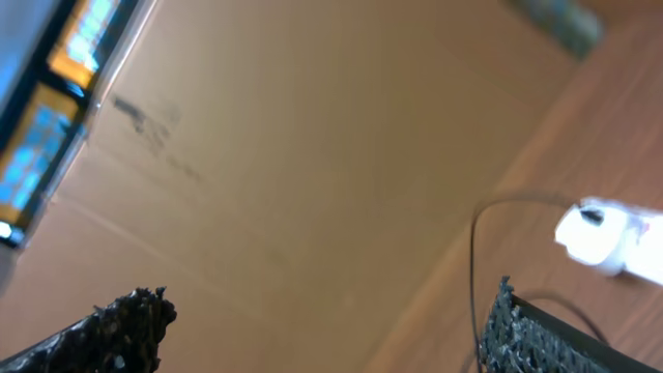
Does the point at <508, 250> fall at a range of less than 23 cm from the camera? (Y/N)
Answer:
N
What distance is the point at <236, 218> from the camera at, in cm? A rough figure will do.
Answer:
71 cm
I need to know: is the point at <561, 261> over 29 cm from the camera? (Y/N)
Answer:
Y
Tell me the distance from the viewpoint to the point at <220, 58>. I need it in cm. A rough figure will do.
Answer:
66 cm
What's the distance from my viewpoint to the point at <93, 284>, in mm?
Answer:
722 mm
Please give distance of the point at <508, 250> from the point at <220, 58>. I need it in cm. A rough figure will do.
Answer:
63 cm
